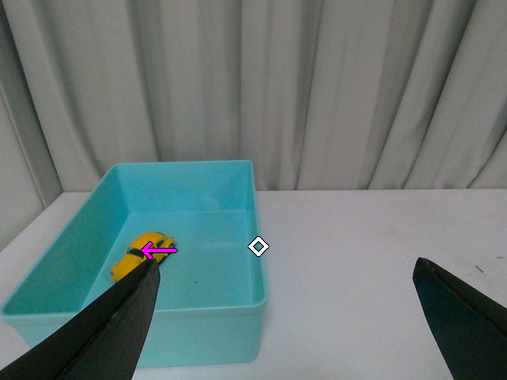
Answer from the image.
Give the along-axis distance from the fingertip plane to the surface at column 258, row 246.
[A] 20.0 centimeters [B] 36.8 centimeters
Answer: A
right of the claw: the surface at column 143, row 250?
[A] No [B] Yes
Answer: A
